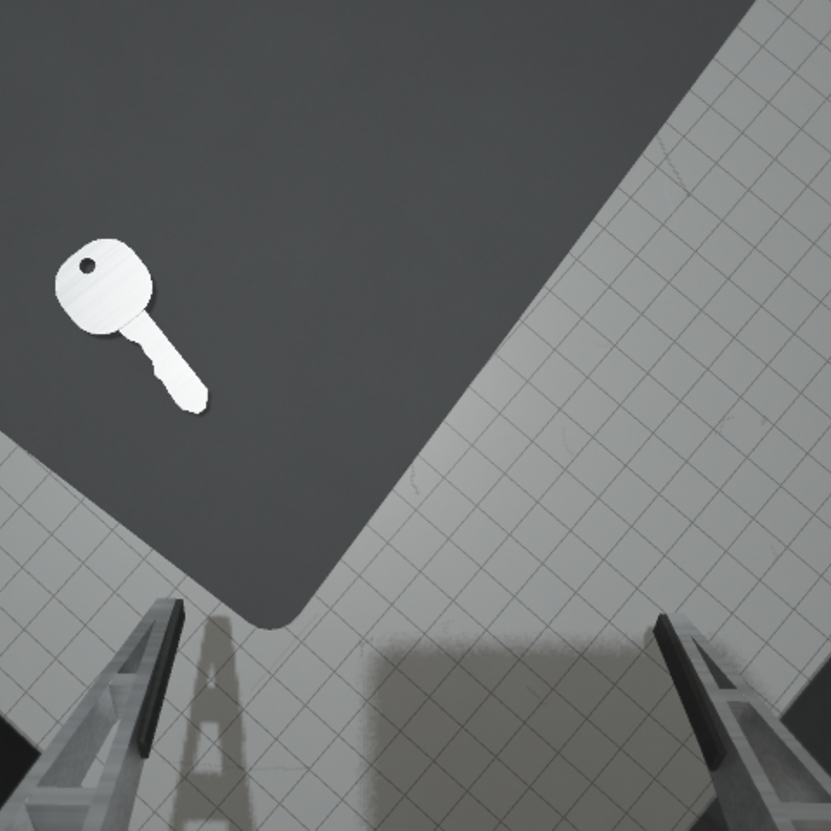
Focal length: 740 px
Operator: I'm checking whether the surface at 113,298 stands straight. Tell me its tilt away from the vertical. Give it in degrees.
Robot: 90 degrees.
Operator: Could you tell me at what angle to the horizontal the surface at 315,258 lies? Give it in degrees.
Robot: 0 degrees.
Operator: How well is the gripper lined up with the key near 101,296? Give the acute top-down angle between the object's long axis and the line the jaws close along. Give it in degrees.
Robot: 49 degrees.
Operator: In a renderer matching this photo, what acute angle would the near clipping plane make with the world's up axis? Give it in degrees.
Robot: 85 degrees.
